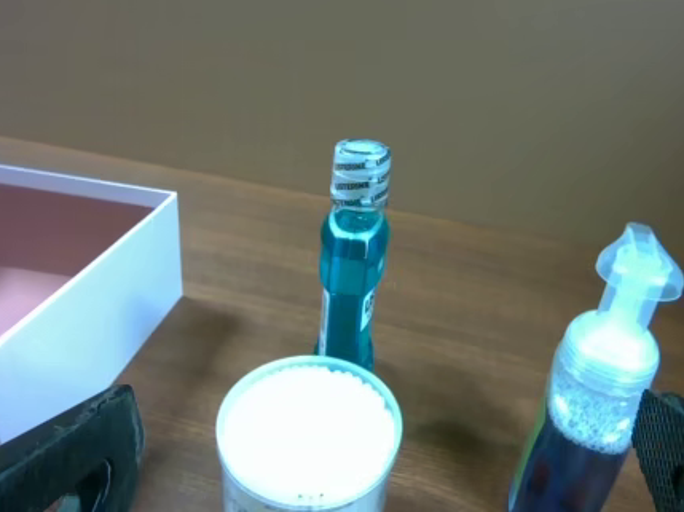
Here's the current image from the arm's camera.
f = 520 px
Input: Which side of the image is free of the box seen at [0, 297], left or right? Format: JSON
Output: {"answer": "right"}
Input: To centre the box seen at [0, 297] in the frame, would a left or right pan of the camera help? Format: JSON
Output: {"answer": "left"}
